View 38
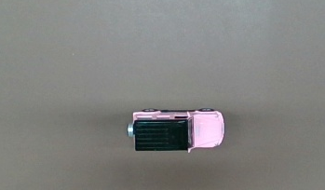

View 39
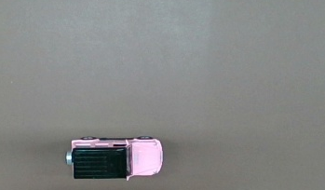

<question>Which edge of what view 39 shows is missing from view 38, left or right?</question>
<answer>right</answer>
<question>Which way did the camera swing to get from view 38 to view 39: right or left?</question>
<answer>right</answer>
